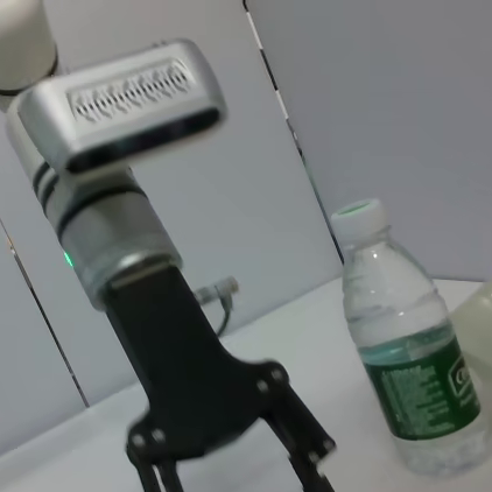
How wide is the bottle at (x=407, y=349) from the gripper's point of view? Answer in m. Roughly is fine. 0.06 meters.
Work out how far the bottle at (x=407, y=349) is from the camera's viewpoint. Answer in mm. 432 millimeters.
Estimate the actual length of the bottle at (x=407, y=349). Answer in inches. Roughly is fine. 7 inches.
